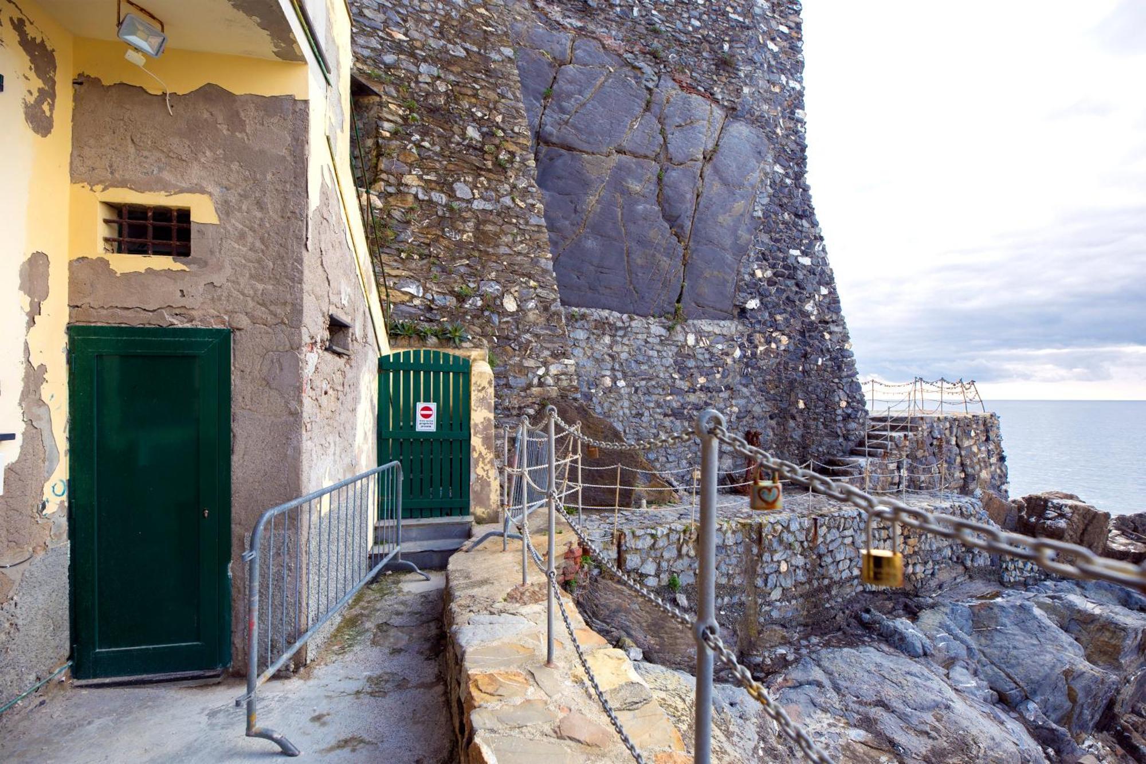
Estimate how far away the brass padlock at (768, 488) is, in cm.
167.2
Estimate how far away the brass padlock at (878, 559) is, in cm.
132.6
